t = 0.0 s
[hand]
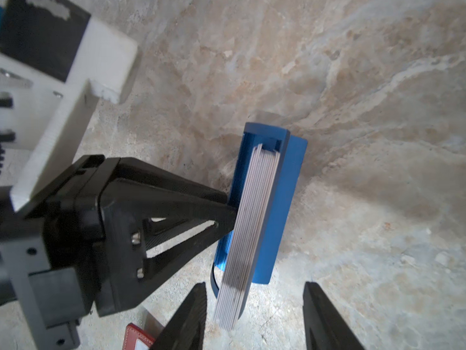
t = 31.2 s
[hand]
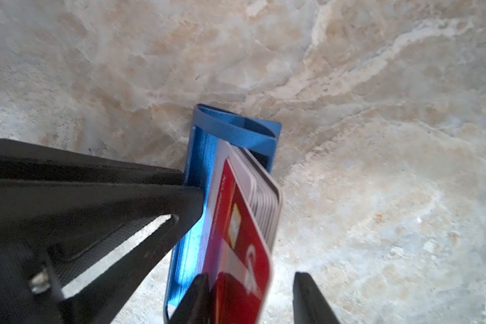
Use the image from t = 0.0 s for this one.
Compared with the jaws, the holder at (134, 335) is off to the left.
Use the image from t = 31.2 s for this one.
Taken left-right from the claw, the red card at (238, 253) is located 0.003m to the left.
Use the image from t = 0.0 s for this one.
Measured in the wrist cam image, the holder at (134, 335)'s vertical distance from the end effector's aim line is 0.149m down.
